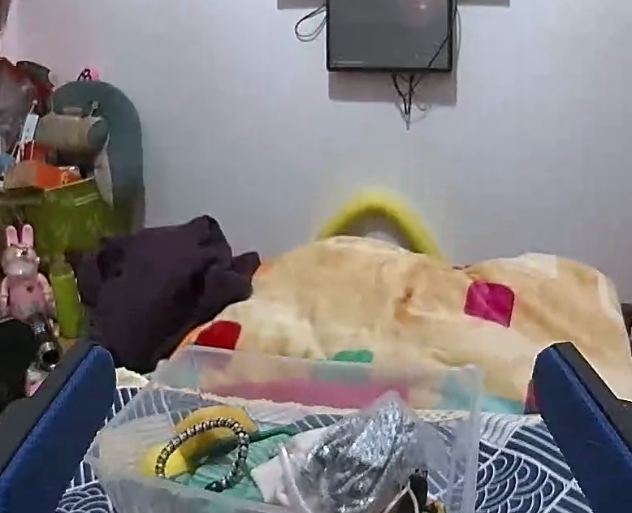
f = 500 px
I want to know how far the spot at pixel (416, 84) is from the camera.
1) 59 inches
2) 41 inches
1
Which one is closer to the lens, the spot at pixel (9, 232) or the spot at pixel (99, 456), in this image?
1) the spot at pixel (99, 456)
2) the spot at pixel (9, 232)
1
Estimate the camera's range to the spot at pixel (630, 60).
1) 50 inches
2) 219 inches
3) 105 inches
1
